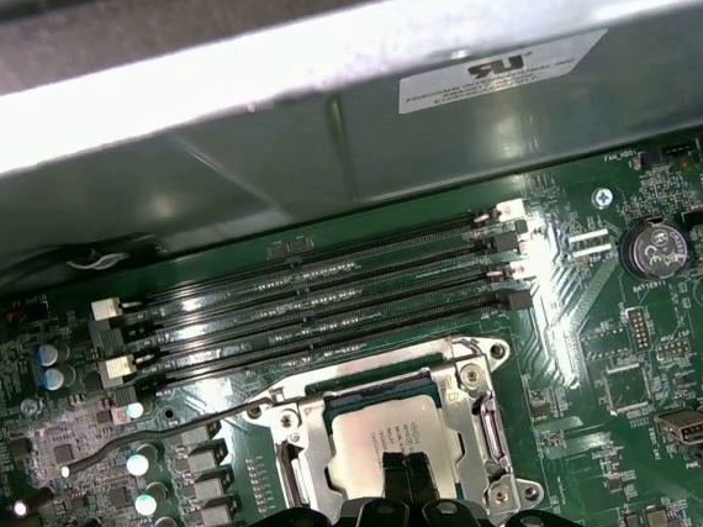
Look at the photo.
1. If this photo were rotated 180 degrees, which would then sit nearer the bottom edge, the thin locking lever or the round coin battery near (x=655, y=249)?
the round coin battery
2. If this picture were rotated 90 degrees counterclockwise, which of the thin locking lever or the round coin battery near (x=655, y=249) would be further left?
the round coin battery
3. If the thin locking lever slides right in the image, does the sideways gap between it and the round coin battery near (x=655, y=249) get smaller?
yes
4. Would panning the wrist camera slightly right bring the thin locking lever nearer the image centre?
no
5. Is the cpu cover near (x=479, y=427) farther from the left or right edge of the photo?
left
